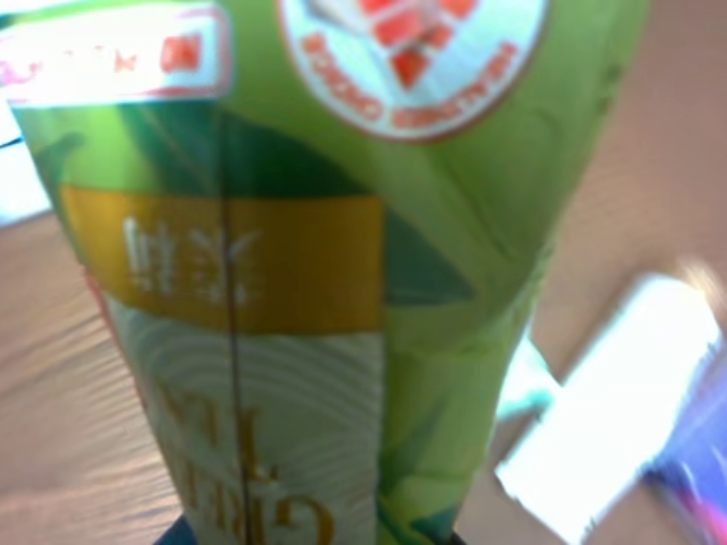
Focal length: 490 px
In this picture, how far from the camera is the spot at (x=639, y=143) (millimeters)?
approx. 448 millimeters
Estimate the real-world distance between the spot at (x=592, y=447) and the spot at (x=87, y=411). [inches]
approx. 15.1 inches
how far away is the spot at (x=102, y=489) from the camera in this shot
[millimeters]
approx. 344 millimeters
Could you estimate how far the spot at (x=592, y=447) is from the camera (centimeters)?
approx. 38.6 centimeters
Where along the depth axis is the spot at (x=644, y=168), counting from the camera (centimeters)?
approx. 44.3 centimeters
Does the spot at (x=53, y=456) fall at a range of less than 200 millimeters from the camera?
nope
